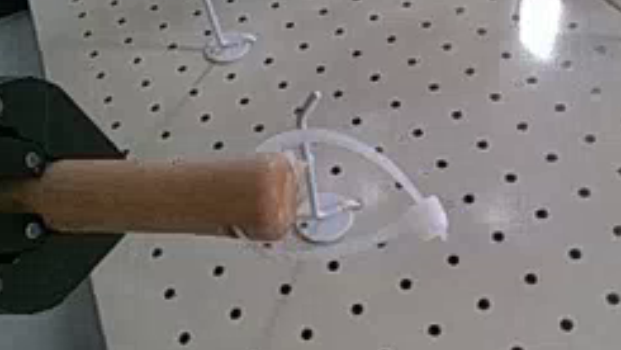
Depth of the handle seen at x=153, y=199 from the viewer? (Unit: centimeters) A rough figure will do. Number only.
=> 11
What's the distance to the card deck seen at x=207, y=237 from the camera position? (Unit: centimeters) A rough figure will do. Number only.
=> can't see any card deck
